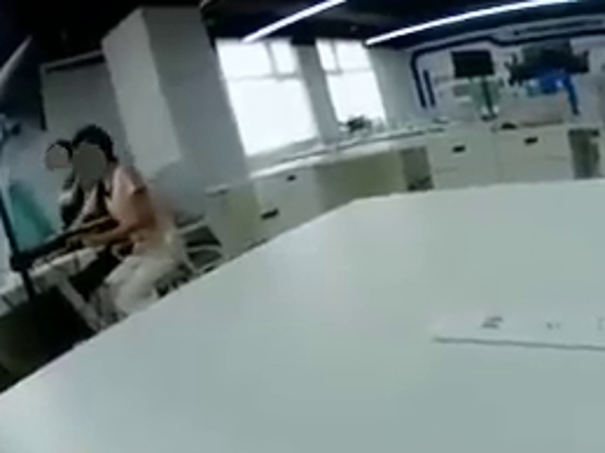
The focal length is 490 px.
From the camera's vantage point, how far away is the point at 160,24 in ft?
13.244

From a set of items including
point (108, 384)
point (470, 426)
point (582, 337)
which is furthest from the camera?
point (108, 384)

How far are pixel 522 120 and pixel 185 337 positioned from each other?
8.037ft

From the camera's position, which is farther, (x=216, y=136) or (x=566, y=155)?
(x=216, y=136)

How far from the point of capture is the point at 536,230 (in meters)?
0.533

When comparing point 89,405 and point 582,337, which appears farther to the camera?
point 89,405

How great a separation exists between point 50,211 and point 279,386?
1.605m

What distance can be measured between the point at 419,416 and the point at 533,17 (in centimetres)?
705.4

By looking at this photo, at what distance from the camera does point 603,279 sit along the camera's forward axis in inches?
13.87

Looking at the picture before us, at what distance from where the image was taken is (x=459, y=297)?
0.395 meters

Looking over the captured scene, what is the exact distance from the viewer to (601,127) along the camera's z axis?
6.430ft

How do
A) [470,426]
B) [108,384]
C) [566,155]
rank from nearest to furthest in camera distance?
[470,426] < [108,384] < [566,155]

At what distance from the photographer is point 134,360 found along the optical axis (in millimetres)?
457

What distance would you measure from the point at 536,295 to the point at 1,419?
520 millimetres

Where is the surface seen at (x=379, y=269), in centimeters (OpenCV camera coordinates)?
(8.4, 4.6, 53.0)

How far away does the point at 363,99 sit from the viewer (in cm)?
649.5

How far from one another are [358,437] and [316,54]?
6.442 metres

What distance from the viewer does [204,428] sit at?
292 millimetres

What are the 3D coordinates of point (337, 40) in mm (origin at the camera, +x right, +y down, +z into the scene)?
(443, -2575, 6379)

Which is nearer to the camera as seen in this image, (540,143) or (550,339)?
(550,339)

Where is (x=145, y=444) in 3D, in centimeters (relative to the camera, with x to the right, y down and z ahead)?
(-10.7, 14.1, 29.1)

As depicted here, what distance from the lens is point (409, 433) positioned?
0.759 feet

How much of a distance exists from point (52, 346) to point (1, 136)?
0.935 metres
